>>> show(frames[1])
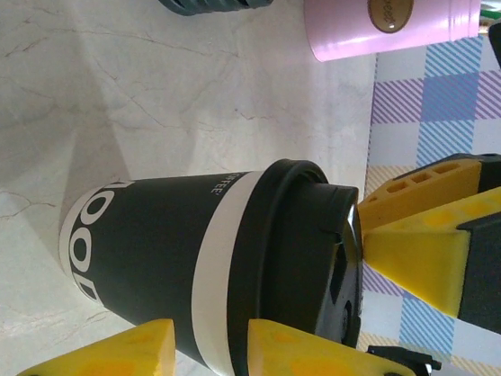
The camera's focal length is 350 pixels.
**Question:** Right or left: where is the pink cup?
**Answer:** right

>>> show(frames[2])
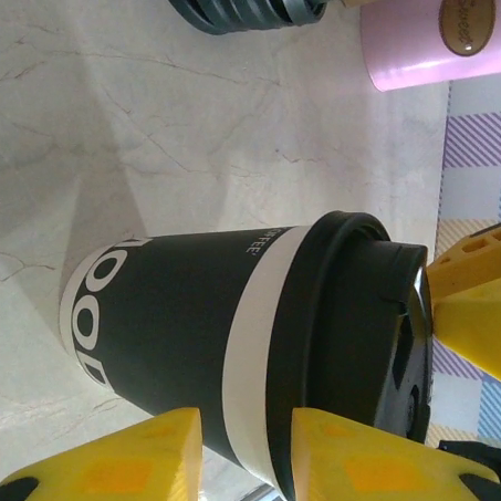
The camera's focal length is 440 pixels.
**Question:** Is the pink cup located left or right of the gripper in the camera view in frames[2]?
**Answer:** right

